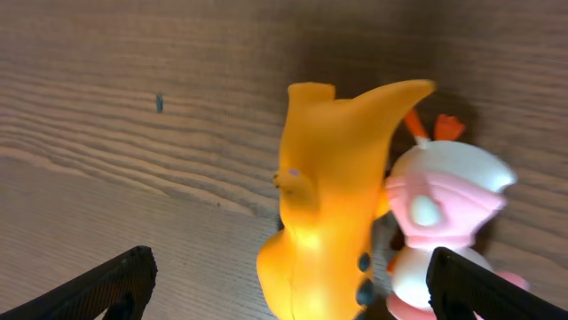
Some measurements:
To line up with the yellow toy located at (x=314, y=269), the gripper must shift right.
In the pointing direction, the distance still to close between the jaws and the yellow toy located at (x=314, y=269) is 4 cm.
